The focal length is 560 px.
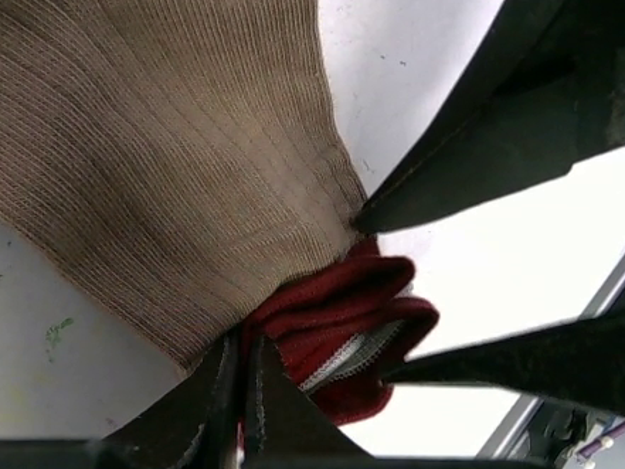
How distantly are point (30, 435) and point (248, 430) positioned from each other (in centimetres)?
6.4

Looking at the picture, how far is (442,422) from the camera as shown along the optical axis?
0.260 meters

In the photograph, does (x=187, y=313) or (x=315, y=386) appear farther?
(x=315, y=386)

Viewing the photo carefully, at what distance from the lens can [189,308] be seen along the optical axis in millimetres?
128

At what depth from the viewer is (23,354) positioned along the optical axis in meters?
0.111

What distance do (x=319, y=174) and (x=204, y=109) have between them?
0.132 ft

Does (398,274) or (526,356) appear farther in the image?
(398,274)

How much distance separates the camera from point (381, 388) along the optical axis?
0.512ft

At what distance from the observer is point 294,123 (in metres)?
0.145

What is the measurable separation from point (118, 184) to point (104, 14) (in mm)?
32

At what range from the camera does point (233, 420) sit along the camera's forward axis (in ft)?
0.298

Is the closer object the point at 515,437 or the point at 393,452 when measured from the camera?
the point at 393,452

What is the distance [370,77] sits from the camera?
16.8cm

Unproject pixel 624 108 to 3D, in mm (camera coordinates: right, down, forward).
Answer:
(67, -27, 126)

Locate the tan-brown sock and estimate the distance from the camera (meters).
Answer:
(102,119), 0.108 meters

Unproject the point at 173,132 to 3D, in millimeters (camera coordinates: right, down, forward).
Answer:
(-30, -22, 120)

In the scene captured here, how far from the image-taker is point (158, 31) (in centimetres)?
11.3

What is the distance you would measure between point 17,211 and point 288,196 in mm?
67

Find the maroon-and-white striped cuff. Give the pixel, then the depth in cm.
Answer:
[346, 332], 15.2 cm
